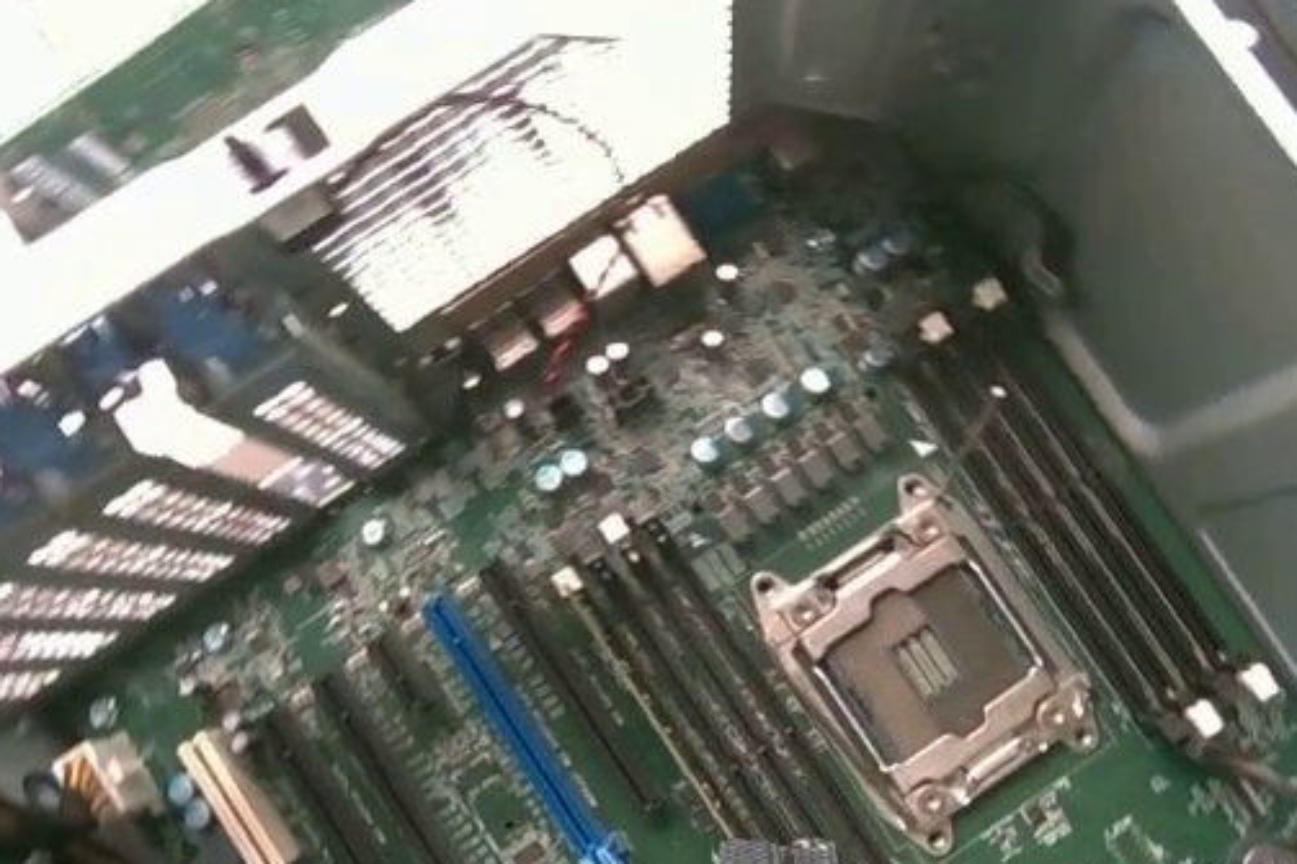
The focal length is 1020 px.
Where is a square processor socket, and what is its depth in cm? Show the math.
Pixel: (914, 638)
Edge pixels: (848, 549), (1004, 774)
Apparent size = √((1004 - 848)² + (774 - 549)²) = 274 px
Real size ≈ 8.4 cm
Depth = focal length · real size / apparent size = 1020 · 8.4 / 274 = 31.3 cm
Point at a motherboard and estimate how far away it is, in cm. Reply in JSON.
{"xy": [780, 548], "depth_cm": 32.2}
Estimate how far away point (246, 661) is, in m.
0.317
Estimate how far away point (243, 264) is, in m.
0.210
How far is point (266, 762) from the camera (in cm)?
31.4
